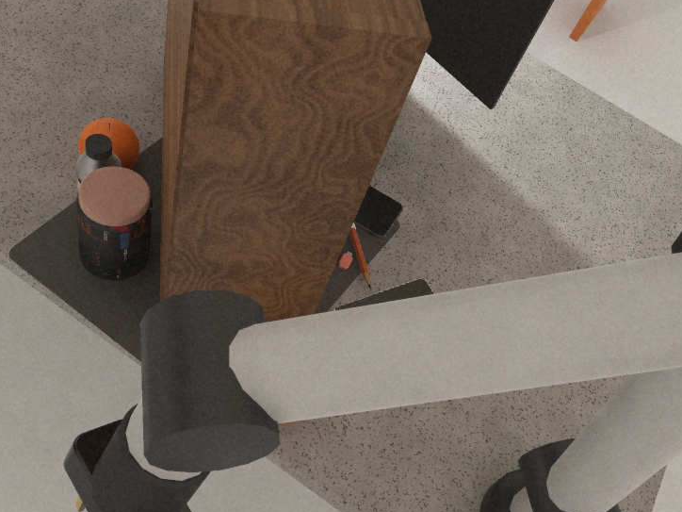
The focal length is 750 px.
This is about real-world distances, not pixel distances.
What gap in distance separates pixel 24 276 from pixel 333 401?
1.943ft

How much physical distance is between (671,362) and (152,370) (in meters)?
0.306

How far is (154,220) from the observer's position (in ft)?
3.197

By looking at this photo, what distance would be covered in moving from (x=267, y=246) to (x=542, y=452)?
350 mm

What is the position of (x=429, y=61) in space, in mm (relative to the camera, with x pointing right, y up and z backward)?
(153, 338, -1299)

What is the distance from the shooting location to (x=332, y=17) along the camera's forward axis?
518mm

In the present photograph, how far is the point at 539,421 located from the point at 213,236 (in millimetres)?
499

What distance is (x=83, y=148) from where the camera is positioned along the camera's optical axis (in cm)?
94.9

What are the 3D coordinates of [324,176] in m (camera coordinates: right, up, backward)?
(-0.014, 0.069, -0.646)

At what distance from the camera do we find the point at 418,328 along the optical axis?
43.5 centimetres

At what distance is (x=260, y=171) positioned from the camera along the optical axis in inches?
24.79

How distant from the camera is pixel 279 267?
29.80 inches

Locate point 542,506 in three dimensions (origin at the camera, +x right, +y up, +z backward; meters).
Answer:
(0.202, -0.252, -0.749)

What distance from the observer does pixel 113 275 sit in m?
0.895

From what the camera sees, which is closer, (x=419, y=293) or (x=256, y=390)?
(x=256, y=390)

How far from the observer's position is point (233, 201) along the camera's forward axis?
25.95 inches

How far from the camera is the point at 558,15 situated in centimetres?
267.6

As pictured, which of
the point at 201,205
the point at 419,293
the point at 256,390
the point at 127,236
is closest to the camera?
the point at 256,390

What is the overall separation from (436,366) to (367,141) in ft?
0.805

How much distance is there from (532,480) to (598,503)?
0.309 feet

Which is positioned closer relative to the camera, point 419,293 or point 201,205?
point 201,205

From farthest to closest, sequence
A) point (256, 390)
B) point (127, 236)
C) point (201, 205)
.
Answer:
point (127, 236)
point (201, 205)
point (256, 390)
